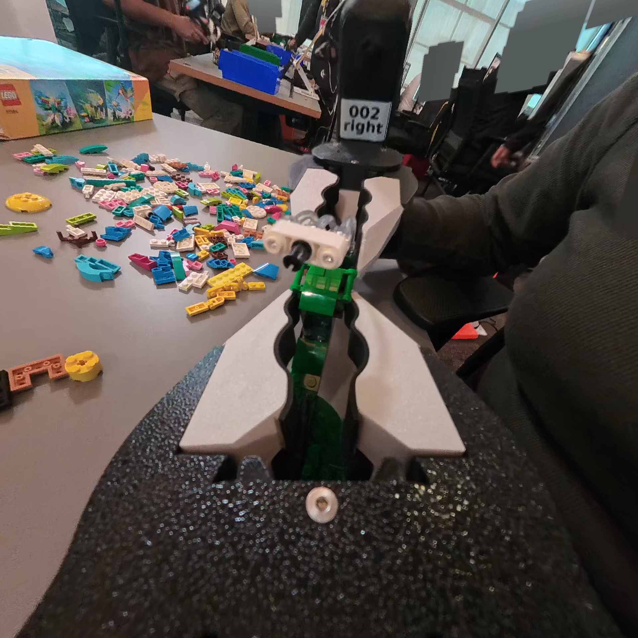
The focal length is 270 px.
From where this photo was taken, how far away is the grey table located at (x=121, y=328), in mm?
197 millimeters
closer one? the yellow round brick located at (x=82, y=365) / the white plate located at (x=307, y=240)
the white plate
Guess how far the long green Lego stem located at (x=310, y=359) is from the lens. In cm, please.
12.6 centimeters
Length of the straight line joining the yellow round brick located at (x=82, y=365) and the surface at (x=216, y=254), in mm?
152 millimeters
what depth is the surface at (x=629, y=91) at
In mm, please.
221 millimeters
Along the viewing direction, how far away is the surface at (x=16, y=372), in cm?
15.6 centimeters
